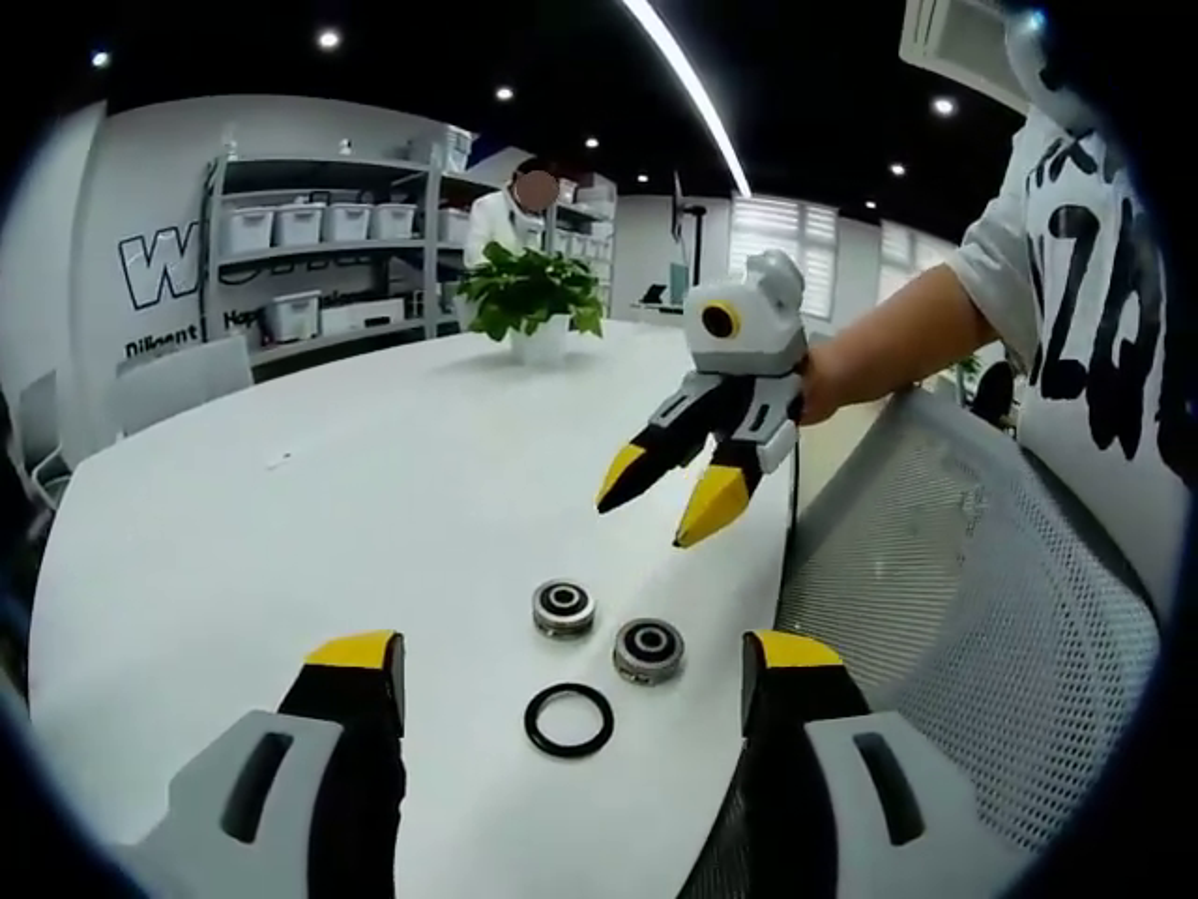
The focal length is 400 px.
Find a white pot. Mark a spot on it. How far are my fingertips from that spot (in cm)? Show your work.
Where the fingertips would meet: at (601, 643), depth: about 11.6 cm
White pot: at (543, 347), depth: about 93.2 cm
Ahead = object depth - fingertip depth = 93.2 - 11.6 = 81.6 cm
Right of the fingertips: about -11.5 cm
Down from the fingertips: about -32.5 cm
Distance = sqrt(ahead^2 + right^2 + down^2) = sqrt(81.6^2 + (-11.5)^2 + (-32.5)^2) = 88.6 cm
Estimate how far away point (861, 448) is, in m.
0.318
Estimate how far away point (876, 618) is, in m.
0.195
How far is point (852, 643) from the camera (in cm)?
20.1
